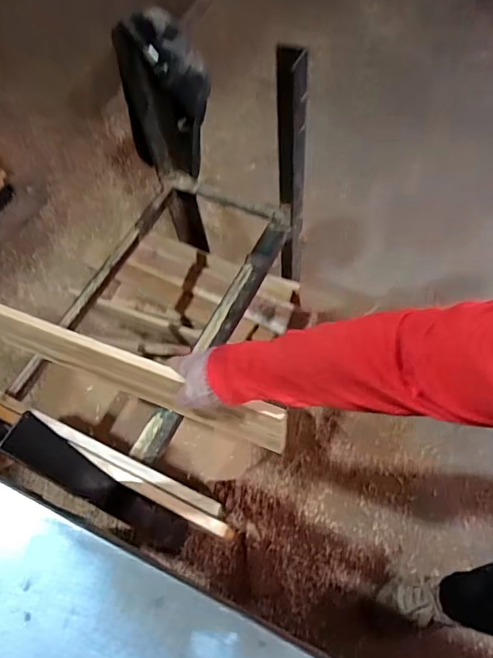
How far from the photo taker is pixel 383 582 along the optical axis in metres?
1.02

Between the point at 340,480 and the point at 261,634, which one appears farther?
the point at 340,480

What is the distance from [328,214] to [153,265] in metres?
0.74

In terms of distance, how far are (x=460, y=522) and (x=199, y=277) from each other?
82.5 cm

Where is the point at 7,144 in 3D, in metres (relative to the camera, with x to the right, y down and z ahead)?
(-0.861, -0.665, 1.658)

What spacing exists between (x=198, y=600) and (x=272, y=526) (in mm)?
731

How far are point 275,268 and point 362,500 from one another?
0.59 m

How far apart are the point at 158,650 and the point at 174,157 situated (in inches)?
34.52

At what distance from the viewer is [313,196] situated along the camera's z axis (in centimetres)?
155.8

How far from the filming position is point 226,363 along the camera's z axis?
0.51 meters

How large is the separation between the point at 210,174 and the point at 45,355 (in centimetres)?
118.5

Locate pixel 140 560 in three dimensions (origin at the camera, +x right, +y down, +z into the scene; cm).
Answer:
(-9.4, 20.5, 41.3)

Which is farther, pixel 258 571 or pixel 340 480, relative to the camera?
pixel 340 480

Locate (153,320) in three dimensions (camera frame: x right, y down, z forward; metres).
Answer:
(-0.226, -0.022, 1.128)

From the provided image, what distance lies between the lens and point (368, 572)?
3.381 ft

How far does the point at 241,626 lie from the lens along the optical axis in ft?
1.26

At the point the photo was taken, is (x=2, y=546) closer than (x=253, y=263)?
Yes

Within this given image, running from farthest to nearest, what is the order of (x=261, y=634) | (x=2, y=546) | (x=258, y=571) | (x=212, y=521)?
(x=258, y=571) → (x=212, y=521) → (x=2, y=546) → (x=261, y=634)

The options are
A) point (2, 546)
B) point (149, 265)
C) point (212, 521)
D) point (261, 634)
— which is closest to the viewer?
point (261, 634)

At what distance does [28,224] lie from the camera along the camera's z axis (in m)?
1.61

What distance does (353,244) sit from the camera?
1668 millimetres

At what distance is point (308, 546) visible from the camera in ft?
3.49

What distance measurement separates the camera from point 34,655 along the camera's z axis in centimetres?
38.5
